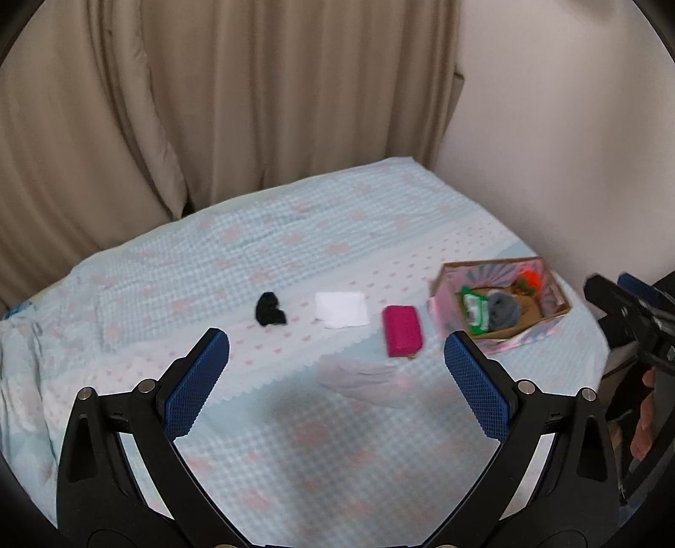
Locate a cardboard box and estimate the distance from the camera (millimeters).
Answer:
[446,291], 487 millimeters

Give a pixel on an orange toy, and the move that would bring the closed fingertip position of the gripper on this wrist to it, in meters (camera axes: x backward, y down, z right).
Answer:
[530, 280], offset (-0.402, 0.013, 0.493)

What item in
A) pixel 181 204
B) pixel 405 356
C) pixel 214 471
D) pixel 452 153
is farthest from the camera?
pixel 452 153

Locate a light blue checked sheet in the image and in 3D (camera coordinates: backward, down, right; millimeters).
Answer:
(295, 237), at (-665, -64, -105)

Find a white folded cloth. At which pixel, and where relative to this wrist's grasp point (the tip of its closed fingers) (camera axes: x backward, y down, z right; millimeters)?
[341,308], offset (-409, 63, 9)

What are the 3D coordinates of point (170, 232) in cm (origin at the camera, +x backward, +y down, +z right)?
(-66.0, -8.9, -49.3)

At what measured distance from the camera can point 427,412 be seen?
40.1cm

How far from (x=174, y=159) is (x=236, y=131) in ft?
0.643

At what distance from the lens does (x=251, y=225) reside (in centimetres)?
66.6

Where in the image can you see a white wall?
(570,148)

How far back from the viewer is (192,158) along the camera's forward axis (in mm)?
652

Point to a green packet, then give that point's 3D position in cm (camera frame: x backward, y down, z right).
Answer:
(475,307), at (-51.5, 10.0, 30.6)

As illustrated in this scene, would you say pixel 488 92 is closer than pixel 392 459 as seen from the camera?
No

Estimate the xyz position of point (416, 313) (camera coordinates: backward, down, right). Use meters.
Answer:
(-0.516, 0.106, 0.163)

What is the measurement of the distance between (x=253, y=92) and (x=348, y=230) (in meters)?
0.487

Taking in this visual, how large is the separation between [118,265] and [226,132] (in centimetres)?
49.8

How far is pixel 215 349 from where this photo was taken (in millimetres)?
94

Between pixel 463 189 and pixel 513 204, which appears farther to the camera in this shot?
pixel 463 189

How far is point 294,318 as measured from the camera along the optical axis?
0.528 m

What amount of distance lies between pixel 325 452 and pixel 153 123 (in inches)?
32.07

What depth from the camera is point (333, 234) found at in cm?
68.0

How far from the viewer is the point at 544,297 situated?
51.1 centimetres

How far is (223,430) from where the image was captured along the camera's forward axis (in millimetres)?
354
